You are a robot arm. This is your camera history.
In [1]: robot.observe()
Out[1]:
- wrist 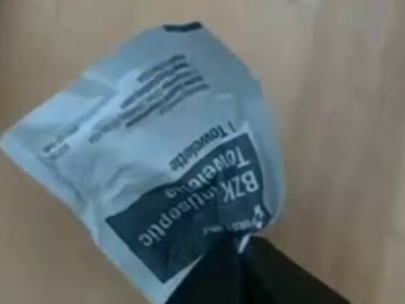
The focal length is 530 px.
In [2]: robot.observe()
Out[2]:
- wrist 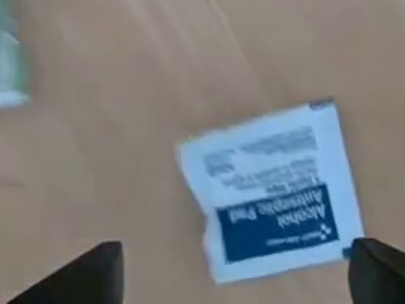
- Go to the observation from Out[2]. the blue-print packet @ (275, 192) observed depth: 16 cm.
